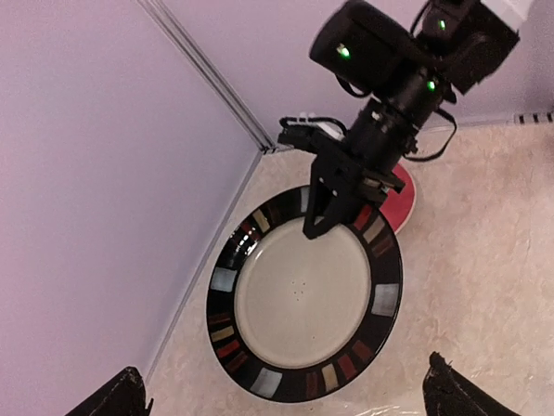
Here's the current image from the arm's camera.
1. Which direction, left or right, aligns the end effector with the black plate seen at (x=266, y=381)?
left
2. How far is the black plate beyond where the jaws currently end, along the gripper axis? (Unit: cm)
roughly 13.0 centimeters
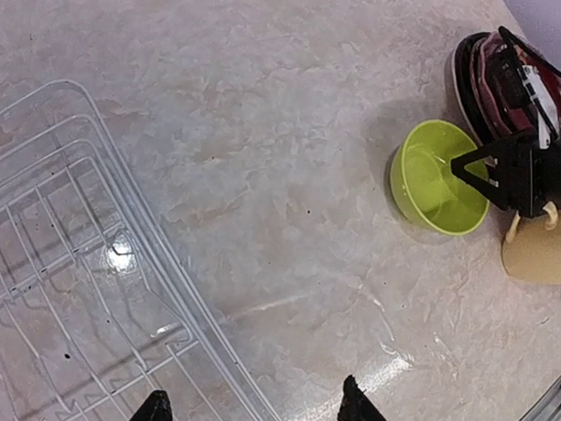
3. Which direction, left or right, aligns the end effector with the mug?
right
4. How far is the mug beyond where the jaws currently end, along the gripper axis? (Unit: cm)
roughly 20.4 centimeters
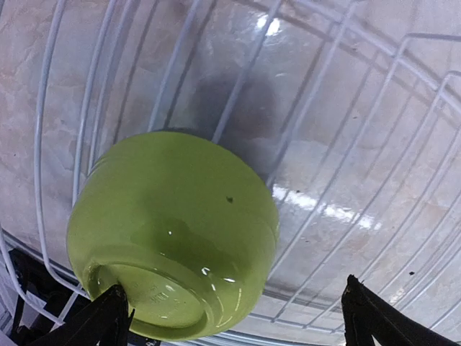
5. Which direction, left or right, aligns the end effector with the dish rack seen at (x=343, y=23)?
right
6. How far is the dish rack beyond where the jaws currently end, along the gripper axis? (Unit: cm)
roughly 7.0 centimeters
